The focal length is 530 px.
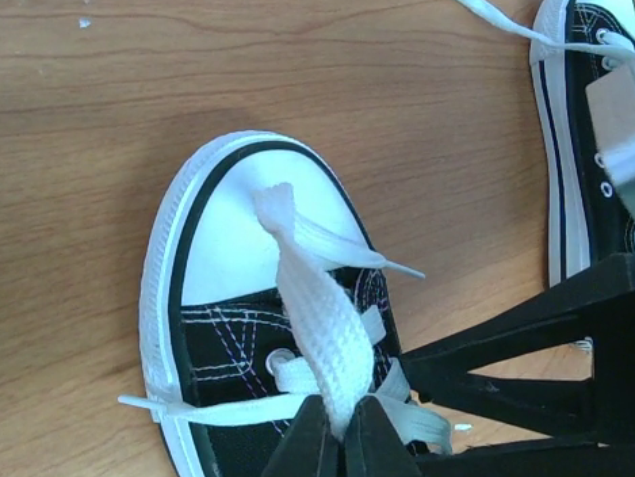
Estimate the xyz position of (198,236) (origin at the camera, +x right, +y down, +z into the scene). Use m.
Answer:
(-0.037, -0.001, 0.167)

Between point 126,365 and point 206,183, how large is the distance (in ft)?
0.22

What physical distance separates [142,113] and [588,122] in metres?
0.24

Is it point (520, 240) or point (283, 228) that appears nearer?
point (283, 228)

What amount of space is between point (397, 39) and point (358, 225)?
13.2cm

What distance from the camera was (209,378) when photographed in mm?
164

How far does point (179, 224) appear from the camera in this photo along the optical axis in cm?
16.8

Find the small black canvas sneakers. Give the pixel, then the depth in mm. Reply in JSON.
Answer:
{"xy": [226, 332], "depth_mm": 164}

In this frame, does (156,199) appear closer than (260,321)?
No

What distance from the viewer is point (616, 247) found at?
0.28 metres

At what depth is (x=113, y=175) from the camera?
193mm

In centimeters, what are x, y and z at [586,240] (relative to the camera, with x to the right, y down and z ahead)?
(14.6, 0.1, 28.1)

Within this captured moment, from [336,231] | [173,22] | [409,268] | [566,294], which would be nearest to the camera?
[566,294]

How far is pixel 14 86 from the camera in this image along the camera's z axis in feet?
0.60

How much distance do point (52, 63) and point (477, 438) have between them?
239 mm

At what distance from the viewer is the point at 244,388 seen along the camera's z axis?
0.17 m

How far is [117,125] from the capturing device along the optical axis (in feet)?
0.65

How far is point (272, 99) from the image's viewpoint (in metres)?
0.23
